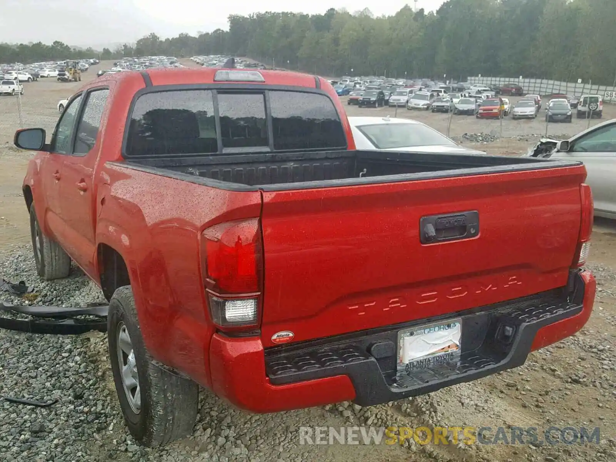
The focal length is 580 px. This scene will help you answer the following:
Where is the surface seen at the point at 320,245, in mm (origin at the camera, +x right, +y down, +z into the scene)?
(53, 61, 2377)

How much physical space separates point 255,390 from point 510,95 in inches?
2736

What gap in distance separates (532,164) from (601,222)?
6.73 m

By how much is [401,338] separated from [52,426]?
6.95 ft

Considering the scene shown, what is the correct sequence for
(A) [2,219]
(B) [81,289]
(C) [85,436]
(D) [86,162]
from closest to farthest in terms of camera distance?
(C) [85,436]
(D) [86,162]
(B) [81,289]
(A) [2,219]

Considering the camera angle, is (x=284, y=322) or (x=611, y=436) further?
(x=611, y=436)

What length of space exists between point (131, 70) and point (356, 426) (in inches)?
115

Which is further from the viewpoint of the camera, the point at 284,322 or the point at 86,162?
the point at 86,162

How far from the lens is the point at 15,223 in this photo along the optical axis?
898 cm

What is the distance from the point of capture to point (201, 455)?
3143 mm

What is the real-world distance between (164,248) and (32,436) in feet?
5.11

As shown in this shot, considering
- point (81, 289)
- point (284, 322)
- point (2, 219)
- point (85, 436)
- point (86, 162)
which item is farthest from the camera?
point (2, 219)

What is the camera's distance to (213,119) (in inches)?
161

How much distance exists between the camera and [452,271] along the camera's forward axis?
2.73 meters

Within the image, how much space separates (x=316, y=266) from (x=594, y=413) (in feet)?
7.57

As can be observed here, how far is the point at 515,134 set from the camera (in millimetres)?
28453

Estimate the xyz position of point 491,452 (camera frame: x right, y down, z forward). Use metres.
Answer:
(0.99, 1.20, 3.13)

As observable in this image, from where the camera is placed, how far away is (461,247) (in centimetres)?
270

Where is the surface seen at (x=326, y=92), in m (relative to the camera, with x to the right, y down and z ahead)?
(0.15, -1.10, 4.60)

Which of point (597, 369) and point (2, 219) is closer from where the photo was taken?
point (597, 369)

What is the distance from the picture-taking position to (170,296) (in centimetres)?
263

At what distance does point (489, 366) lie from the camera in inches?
113

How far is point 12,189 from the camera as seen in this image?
1232cm
